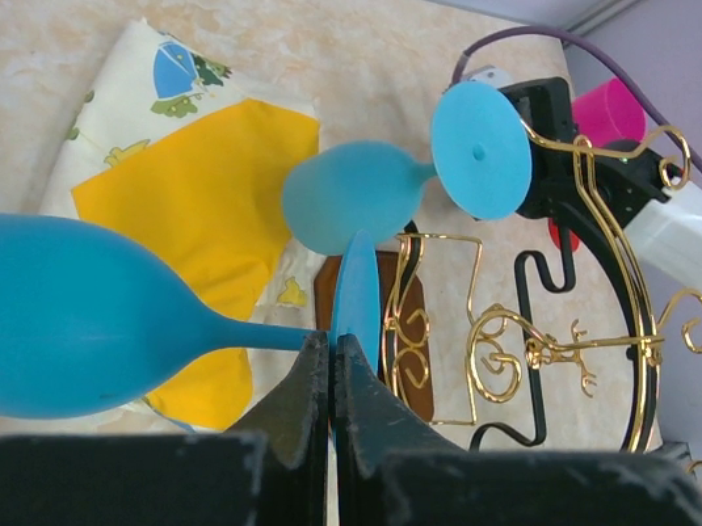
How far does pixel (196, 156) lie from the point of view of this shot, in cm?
42.7 cm
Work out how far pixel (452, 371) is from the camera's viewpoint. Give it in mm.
602 mm
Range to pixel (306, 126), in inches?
18.4 in
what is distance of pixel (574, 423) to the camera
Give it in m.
0.705 m
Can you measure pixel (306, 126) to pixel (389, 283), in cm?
18.4 cm
